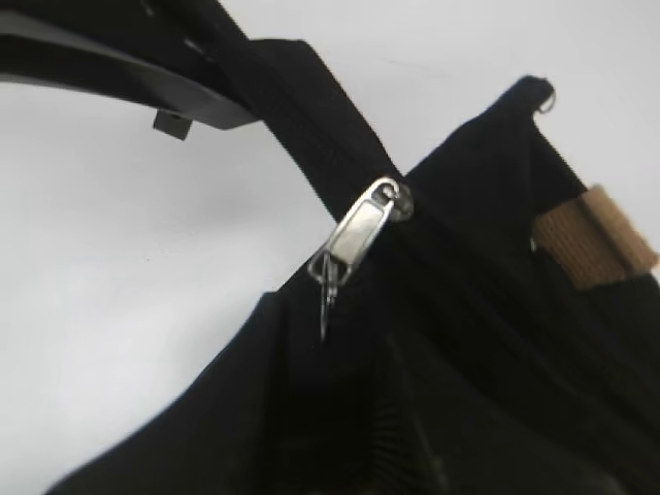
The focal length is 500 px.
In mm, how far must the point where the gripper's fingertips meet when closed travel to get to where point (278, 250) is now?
173

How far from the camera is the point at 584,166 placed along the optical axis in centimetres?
33.1

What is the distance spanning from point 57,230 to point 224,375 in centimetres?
23.6

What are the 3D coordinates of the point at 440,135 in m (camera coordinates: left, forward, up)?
(-0.069, 0.323, 0.059)

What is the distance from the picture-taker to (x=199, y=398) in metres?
0.077

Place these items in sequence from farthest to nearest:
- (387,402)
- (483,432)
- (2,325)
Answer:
(2,325) > (387,402) > (483,432)

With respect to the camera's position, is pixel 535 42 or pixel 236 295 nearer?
pixel 236 295

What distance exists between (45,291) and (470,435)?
26.4cm

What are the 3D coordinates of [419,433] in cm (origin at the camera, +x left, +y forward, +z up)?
(-1.1, 6.7, -2.7)

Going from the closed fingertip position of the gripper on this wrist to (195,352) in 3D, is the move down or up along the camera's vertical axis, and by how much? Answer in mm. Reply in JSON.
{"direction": "down", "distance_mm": 41}

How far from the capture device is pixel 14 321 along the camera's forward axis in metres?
0.264

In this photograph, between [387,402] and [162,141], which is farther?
[162,141]

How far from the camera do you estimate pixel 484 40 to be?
0.344m

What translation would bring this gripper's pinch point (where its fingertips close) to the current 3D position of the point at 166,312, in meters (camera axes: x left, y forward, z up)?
(0.088, 0.153, -0.020)

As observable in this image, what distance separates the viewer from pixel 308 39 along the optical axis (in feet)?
1.074

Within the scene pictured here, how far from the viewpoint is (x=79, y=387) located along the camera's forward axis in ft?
0.854

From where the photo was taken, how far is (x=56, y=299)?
0.883ft

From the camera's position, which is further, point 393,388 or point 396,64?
point 396,64

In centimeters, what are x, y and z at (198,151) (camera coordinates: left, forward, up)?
(7.9, 30.0, 4.6)

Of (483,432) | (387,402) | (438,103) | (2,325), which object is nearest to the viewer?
(483,432)

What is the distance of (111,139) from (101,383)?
135mm

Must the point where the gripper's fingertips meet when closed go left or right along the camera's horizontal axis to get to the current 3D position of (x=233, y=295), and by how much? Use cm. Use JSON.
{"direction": "left", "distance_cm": 5.4}

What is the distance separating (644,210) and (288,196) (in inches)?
9.00

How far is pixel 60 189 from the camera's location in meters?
0.283

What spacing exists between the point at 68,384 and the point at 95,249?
0.071 metres

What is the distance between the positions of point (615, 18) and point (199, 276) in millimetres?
337

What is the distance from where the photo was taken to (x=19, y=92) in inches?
11.55
